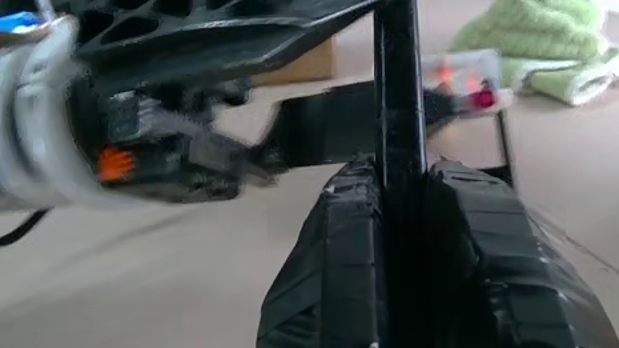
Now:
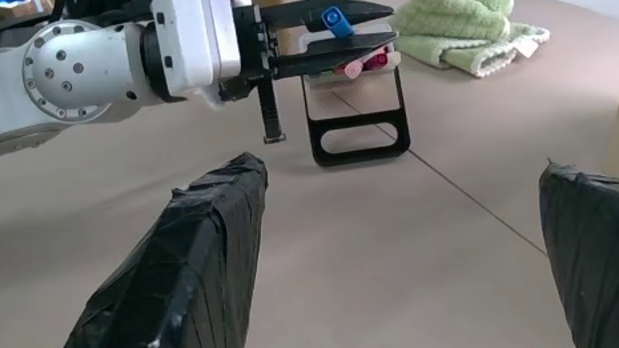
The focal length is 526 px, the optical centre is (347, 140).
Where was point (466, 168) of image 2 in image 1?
[595, 229]
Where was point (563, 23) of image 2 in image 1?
out of view
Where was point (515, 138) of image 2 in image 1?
out of view
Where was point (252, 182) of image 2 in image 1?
on the gripper
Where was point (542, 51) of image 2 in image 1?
out of view
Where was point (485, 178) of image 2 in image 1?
out of view
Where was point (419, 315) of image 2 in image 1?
out of view
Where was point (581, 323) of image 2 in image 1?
on the gripper
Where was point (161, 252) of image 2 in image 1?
on the gripper
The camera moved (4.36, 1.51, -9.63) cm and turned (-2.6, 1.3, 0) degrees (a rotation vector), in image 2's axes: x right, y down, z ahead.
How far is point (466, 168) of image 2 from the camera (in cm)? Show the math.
Same point in image 1: (595, 229)
Lens distortion: small
Corrected for the turn = (595, 229) rotated by (2.6, -1.3, 0) degrees = (579, 204)
Disparity in x = 579 - 466 = 113 px
Pixels from centre = 579 - 347 = 232 px
Depth = (focal length × move right - pixels from centre × move ahead) / disparity = (526 × 4.36 - 232 × (-9.63)) / 113 = (2293.36 - (-2234.16)) / 113 = 4527.52 / 113 = 40.1 cm
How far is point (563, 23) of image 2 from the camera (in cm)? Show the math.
Same point in image 1: out of view, so can't triangulate
Depth by eye ≈ 65.4 cm
